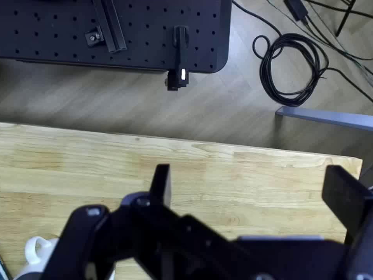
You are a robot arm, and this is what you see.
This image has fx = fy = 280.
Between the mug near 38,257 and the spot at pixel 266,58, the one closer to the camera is the mug near 38,257.
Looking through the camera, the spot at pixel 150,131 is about 1.30 m away.
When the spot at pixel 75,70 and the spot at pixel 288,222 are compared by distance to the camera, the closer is the spot at pixel 288,222.
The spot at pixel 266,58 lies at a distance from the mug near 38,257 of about 1.18 m.
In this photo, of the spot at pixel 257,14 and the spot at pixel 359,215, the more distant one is the spot at pixel 257,14.
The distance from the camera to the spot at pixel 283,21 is 1.32 m.
